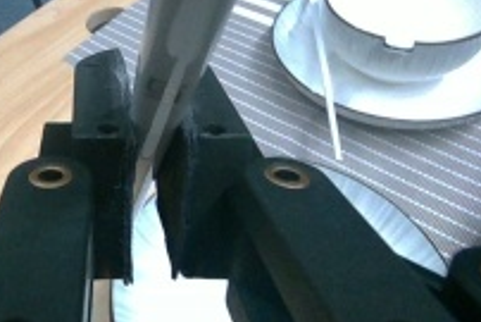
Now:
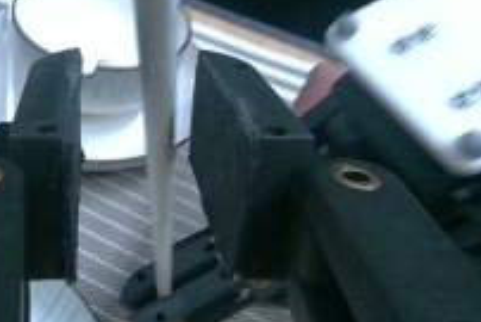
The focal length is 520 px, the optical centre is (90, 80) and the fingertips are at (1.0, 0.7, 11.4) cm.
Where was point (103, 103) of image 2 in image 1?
[414, 73]
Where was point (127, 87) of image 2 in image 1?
[438, 58]
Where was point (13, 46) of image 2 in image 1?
[319, 27]
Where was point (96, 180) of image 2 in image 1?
[428, 135]
